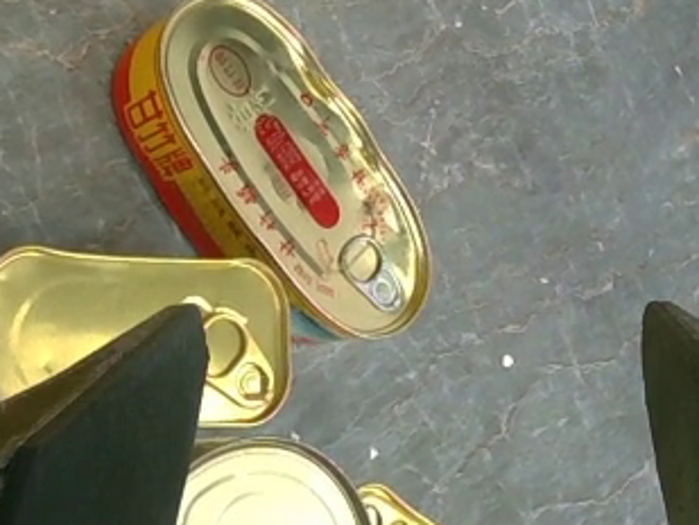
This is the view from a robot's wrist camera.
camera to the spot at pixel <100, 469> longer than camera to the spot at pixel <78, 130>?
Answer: No
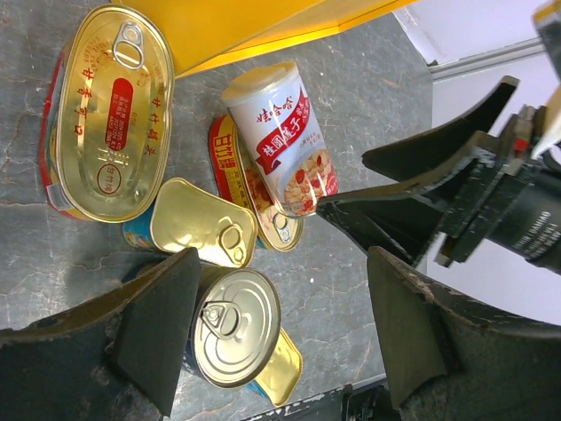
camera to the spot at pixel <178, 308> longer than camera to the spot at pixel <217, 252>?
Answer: No
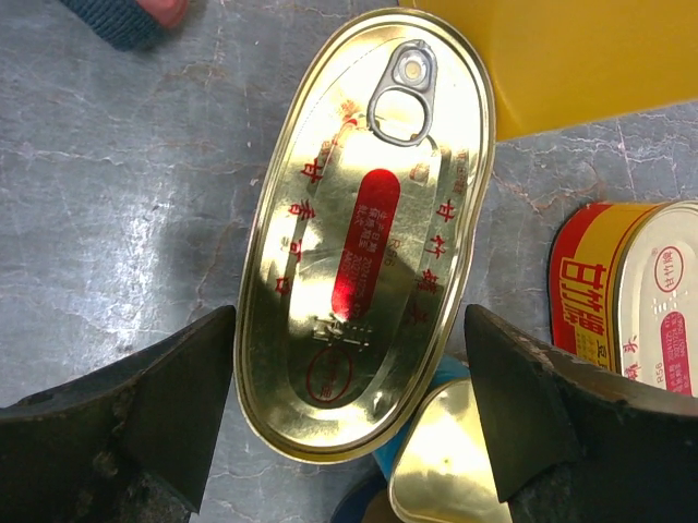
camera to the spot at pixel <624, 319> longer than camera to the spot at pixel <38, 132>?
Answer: Yes
